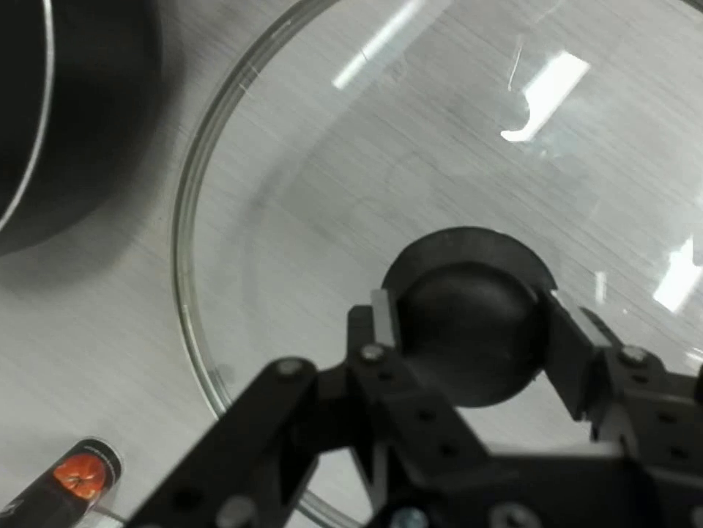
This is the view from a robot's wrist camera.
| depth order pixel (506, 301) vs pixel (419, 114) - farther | pixel (419, 114) |
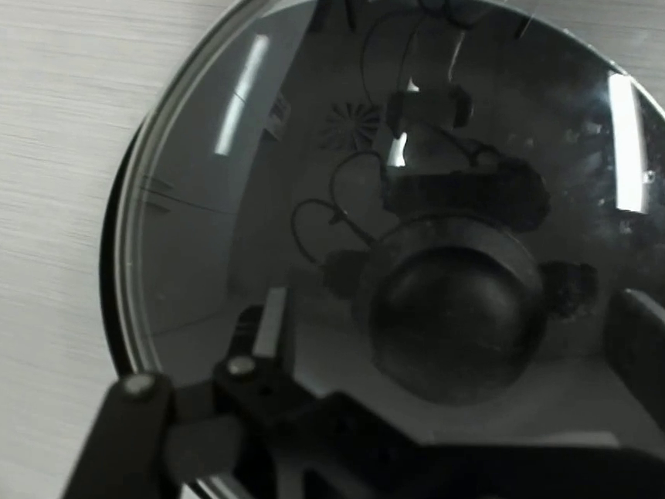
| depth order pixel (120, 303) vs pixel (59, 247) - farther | pixel (59, 247) |
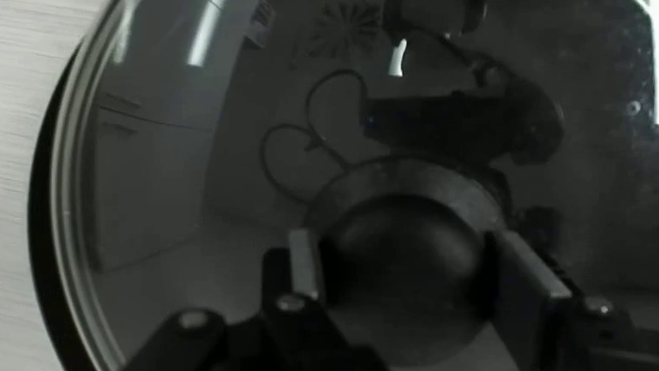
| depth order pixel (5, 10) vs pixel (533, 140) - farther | pixel (5, 10) |
